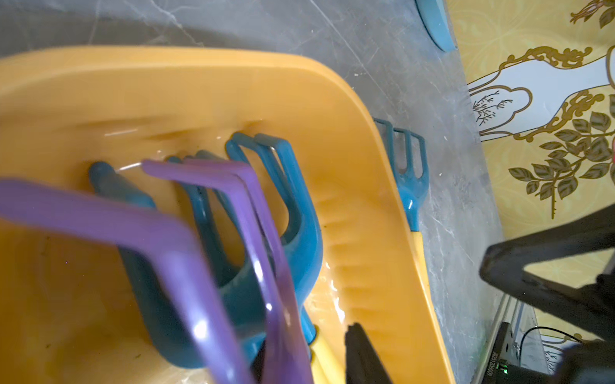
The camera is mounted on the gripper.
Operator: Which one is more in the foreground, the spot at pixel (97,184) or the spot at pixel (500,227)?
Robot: spot at pixel (97,184)
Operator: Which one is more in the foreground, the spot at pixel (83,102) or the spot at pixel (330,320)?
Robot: spot at pixel (83,102)
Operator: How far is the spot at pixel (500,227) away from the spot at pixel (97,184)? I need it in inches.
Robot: 24.6
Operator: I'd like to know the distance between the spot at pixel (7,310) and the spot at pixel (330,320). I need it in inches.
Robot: 6.3
